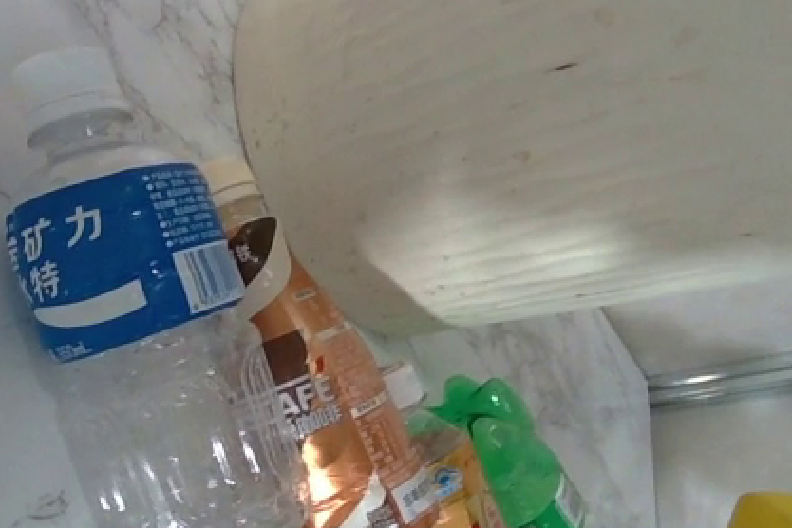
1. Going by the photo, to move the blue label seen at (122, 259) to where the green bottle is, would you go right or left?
Right.
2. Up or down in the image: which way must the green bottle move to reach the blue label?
Up.
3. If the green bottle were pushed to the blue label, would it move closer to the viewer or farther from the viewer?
Closer.
